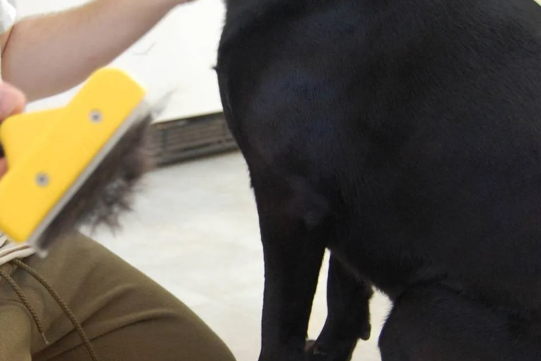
Estimate the camera's range to the tuft of dog hair at (x=107, y=187).

66.9 cm.

Depth of the grooming brush at (x=70, y=162) from the viewer?

63.0 cm.

Could you estimate how far the point at (x=280, y=100) is from the camera?

96.3 cm.

In this picture, how far from the camera is the point at (x=135, y=186)?

68.3 cm.

Camera-to-point at (x=417, y=52) range?

92.0 cm.

Depth estimate for the point at (x=125, y=181), please.

67.6 cm.

How far is the grooming brush at (x=70, y=162) located from the tuft of dog hair at (x=107, y=187)?

4.4 cm.

